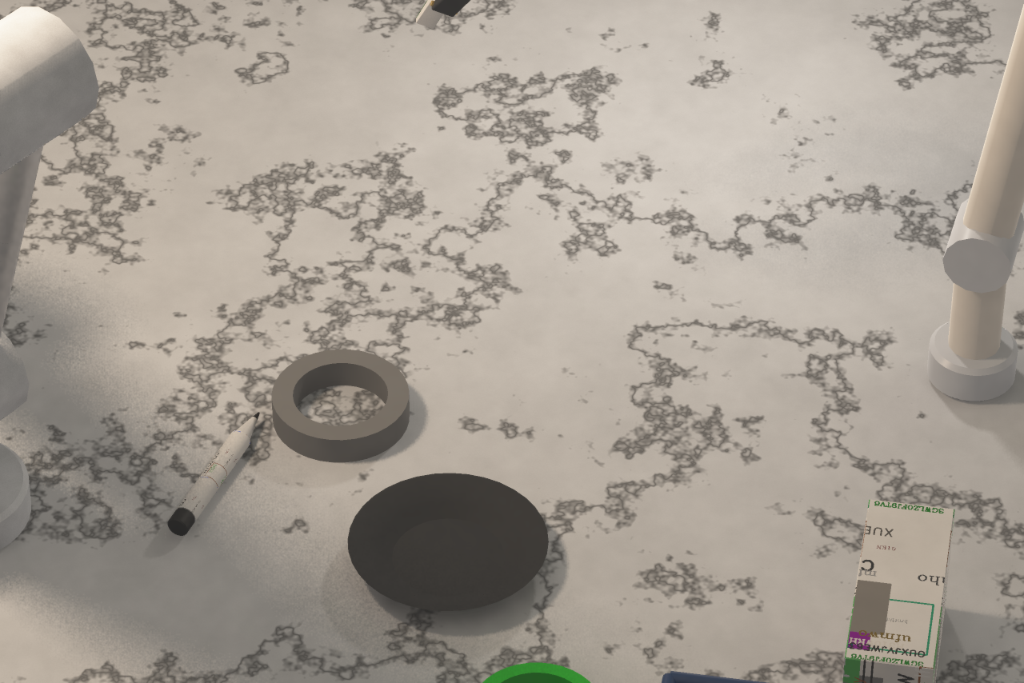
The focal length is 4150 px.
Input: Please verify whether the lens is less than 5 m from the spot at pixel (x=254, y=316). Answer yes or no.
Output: yes
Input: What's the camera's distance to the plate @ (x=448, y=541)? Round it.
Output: It's roughly 3.2 m from the lens.
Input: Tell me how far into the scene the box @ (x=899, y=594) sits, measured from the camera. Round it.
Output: Approximately 3.0 m.
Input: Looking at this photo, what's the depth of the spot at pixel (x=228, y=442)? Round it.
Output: It's roughly 3.3 m from the lens.
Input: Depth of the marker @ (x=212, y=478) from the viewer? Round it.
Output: It's about 3.2 m away.
